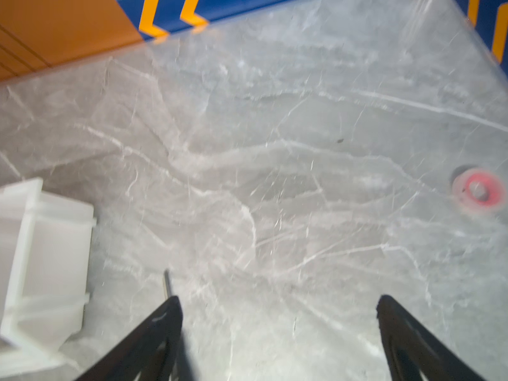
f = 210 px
Camera's-eye view: which sideways move, right or left, would carry the gripper clear of the screwdriver at <168, 280>?
=> right
A card covers exactly one half of the image, left or right. Which half must it be if the screwdriver at <168, 280> is showing?
=> right
Suppose the bin at <57, 230> gets nudged to the right in the picture; would it end up more centred?
=> yes
Where would you grab the bin at <57, 230>, its right or left side, to pull it in toward the middle of the image?
=> right
